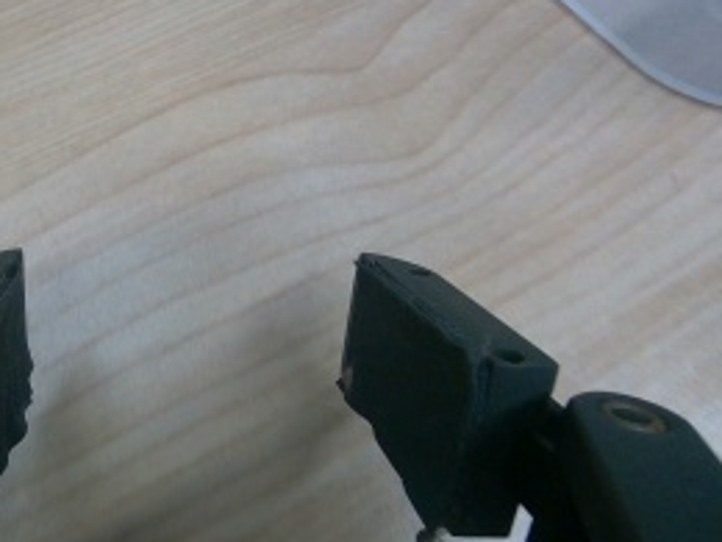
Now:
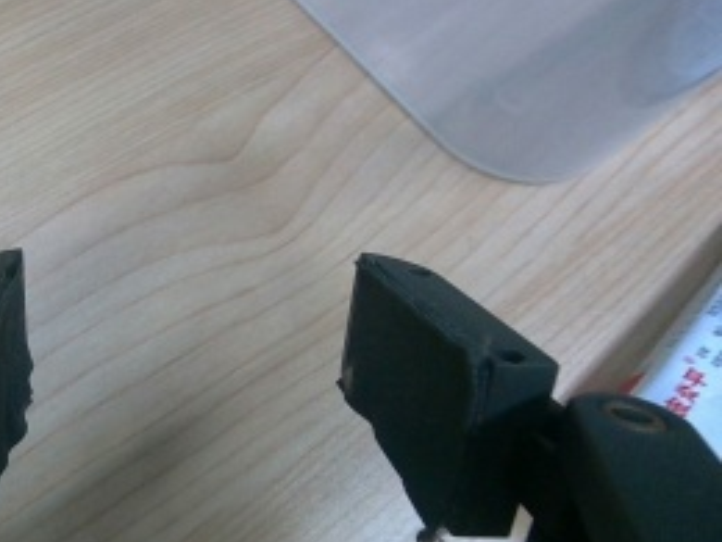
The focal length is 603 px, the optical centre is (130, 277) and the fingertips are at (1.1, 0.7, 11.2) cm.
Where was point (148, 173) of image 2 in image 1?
[258, 81]
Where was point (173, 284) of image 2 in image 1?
[282, 207]
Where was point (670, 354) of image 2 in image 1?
out of view
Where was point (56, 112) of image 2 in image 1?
[153, 11]
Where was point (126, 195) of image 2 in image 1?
[229, 104]
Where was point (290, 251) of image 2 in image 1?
[431, 178]
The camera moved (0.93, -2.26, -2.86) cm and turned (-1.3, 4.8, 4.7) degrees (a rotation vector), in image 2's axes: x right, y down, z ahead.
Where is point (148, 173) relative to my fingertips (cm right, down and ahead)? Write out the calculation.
Match in image 1: (258, 81)
Lens distortion: small
With the camera's turn undone = (258, 81) rotated by (1.3, -4.8, -4.7) degrees = (190, 61)
Parallax in y = 61 - 173 = -112 px
Pixels from centre = 61 - 277 = -216 px
Depth = (focal length × move down - pixels from centre × move ahead) / parallax = (603 × (-2.26) - (-216) × (-2.86)) / (-112) = (-1362.78 - 617.76) / (-112) = -1980.54 / (-112) = 17.7 cm
Right of the camera = (x - centre x) × depth / focal length = (148 - 130) × 17.7 / 603 = 0.5 cm
Down from the camera = (y - centre y) × depth / focal length = (173 - 277) × 17.7 / 603 = -3.1 cm
Offset = (right, down, depth) - fingertips = (0.5, -3.1, 17.7) - (1.1, 0.7, 11.2) = (-0.6, -3.8, 6.5) cm
Between the fingers? no
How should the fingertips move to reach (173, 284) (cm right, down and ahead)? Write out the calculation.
Match in image 1: (282, 207)
Lens distortion: small
With the camera's turn undone = (282, 207) rotated by (1.3, -4.8, -4.7) degrees = (223, 184)
Parallax in y = 184 - 284 = -100 px
Pixels from centre = 184 - 277 = -93 px
Depth = (focal length × move down - pixels from centre × move ahead) / parallax = (603 × (-2.26) - (-93) × (-2.86)) / (-100) = (-1362.78 - 265.98) / (-100) = -1628.76 / (-100) = 16.3 cm
Right of the camera = (x - centre x) × depth / focal length = (173 - 130) × 16.3 / 603 = 1.2 cm
Down from the camera = (y - centre y) × depth / focal length = (284 - 277) × 16.3 / 603 = 0.2 cm
Offset = (right, down, depth) - fingertips = (1.2, 0.2, 16.3) - (1.1, 0.7, 11.2) = (0.1, -0.5, 5.1) cm
Between the fingers? no
